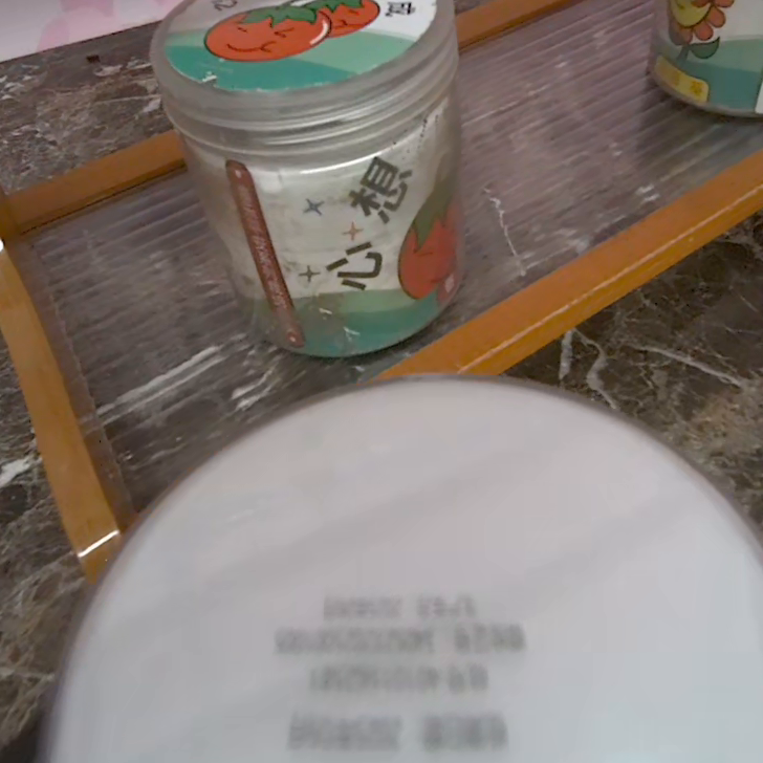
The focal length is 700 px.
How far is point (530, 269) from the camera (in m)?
0.262
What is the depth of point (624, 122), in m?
0.316
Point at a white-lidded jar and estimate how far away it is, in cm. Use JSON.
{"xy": [306, 57], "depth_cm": 17.7}
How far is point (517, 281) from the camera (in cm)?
25.8
